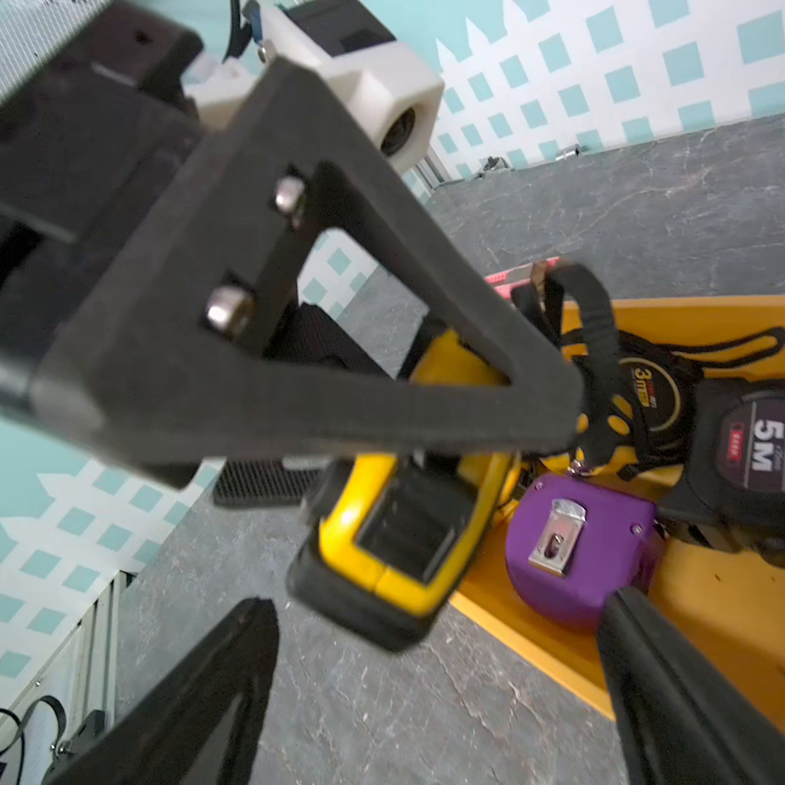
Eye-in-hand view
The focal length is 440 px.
[request] If I'm looking through this camera, how far away is the yellow-and-black tape measure @ (396, 543) (centimeters)? Roughly is fine.
[reply] 8
[request] If I'm looking through this camera, how far away is the purple tape measure @ (572, 550) (centimeters)? Roughly is fine.
[reply] 21
[request] lateral delta fingertips to the purple tape measure @ (572, 550)
Give it in centimeters. Roughly is fine. Count left as positive.
[reply] -6
[request] Would you say the end effector should go up or down, in its camera view, to point directly at the yellow-and-black tape measure @ (396, 543)?
[reply] up
